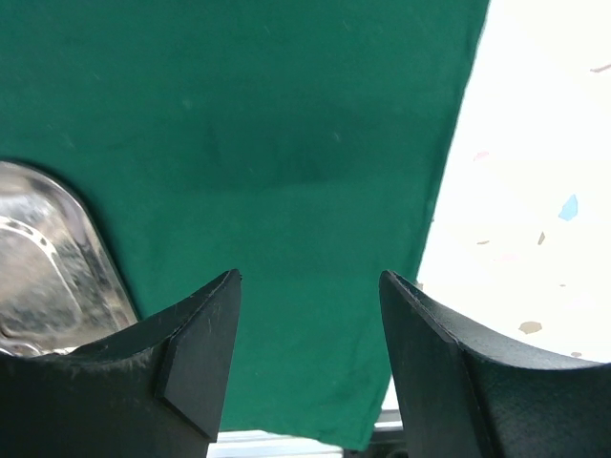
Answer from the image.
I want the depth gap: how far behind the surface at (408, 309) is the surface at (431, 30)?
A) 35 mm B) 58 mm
B
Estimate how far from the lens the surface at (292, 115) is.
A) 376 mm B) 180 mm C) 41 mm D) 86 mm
B
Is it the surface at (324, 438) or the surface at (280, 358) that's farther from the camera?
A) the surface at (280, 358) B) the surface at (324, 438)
B
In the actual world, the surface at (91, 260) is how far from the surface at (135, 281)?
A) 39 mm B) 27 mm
B
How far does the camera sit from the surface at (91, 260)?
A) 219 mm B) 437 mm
A
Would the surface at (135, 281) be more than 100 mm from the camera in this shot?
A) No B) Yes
B
